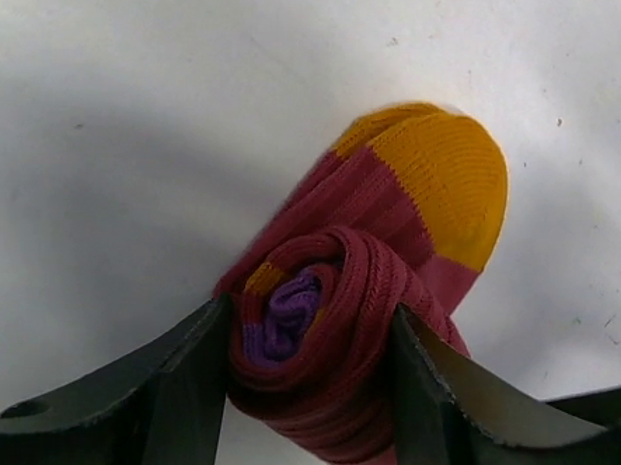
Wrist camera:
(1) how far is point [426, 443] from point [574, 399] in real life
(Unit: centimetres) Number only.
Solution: 9.8
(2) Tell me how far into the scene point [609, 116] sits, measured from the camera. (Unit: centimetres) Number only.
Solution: 22.4
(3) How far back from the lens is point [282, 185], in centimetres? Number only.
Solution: 15.6
